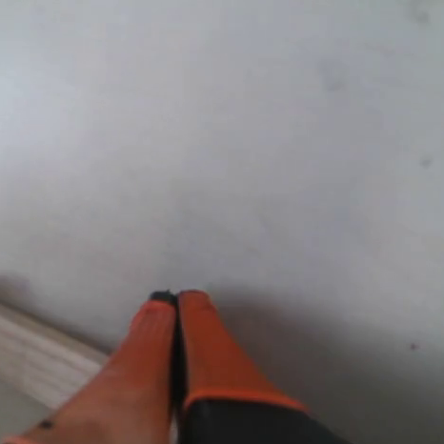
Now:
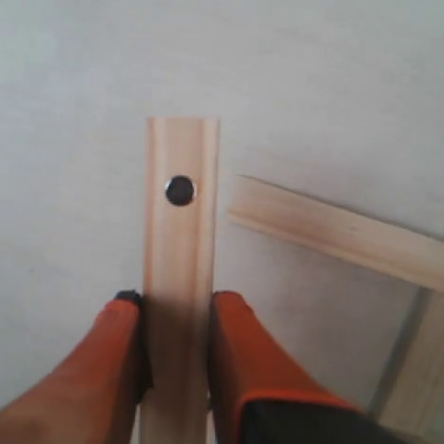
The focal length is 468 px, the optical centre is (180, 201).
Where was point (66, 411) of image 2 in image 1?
on the gripper
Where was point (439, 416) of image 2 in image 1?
out of view
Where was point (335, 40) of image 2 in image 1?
out of view
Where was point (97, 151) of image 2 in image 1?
out of view
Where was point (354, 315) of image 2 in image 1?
out of view
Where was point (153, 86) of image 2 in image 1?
out of view
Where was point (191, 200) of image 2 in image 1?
out of view
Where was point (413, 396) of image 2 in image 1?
out of view
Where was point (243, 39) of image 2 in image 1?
out of view
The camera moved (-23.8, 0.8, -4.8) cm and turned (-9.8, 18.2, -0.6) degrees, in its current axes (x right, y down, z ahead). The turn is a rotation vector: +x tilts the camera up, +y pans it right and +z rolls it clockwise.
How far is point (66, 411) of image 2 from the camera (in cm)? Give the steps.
Same point in image 1: it moves with the camera, so can't triangulate
Depth ≈ 6.5 cm
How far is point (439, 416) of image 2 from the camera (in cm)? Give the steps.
Same point in image 1: out of view, so can't triangulate
Depth ≈ 18.7 cm
